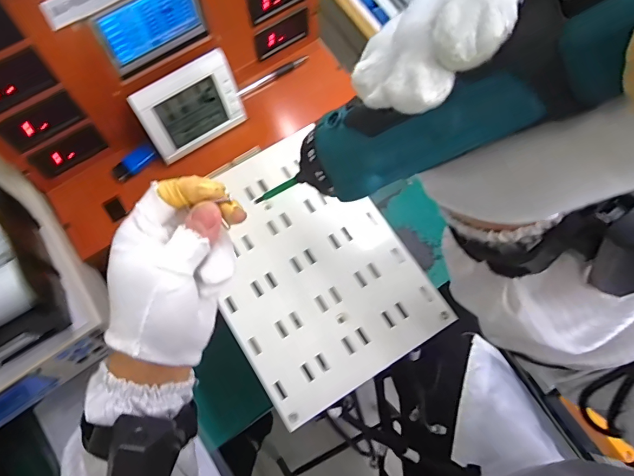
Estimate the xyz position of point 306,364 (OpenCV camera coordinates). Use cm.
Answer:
(-1.0, 11.0, 35.2)

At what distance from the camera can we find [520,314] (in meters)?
0.240

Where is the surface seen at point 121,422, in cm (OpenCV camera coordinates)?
(-11.1, 10.4, 21.9)

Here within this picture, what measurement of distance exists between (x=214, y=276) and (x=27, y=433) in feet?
1.284

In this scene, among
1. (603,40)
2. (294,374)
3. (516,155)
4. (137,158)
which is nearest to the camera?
(603,40)

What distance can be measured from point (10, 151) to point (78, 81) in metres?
0.103

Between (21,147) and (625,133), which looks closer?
(625,133)

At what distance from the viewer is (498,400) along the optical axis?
0.569 m

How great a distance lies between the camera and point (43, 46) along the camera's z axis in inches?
13.35

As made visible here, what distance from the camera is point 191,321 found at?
0.826 ft

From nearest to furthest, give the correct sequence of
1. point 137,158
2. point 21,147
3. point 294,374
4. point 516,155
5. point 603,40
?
point 603,40 → point 516,155 → point 294,374 → point 21,147 → point 137,158

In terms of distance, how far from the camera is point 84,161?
44.7cm

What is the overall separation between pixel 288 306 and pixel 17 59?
0.331m

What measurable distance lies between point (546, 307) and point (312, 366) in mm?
185

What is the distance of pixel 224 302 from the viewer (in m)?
0.360

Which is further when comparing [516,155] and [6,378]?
[6,378]

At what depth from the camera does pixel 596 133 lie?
139 millimetres

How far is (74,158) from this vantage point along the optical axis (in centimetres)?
44.5

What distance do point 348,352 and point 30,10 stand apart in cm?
39.4

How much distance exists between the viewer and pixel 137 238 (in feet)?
0.816

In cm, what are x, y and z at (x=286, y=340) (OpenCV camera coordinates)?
(-2.8, 9.1, 35.6)

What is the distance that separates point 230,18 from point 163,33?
7.8 centimetres
